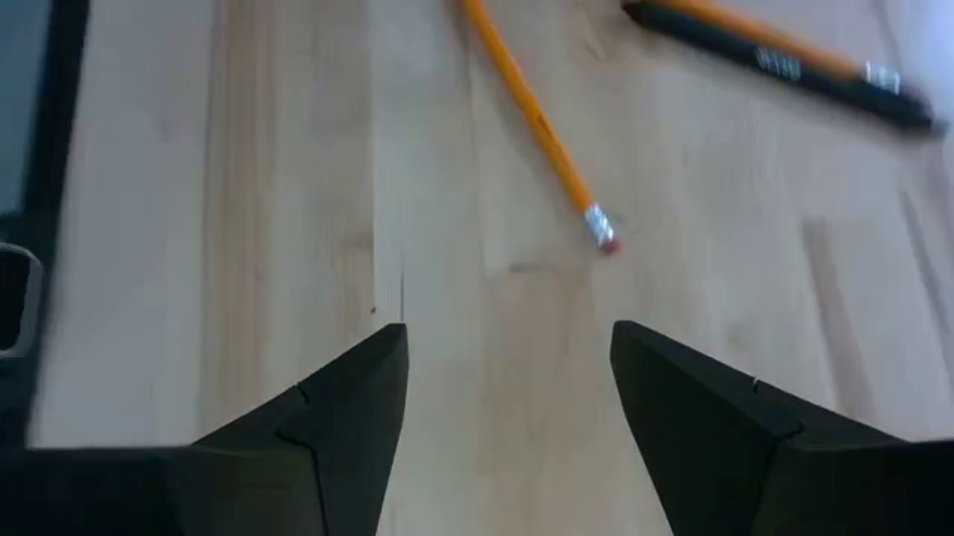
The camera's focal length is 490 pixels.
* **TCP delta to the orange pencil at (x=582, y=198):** 3.4 cm right; 1.1 cm up; 10.4 cm forward.
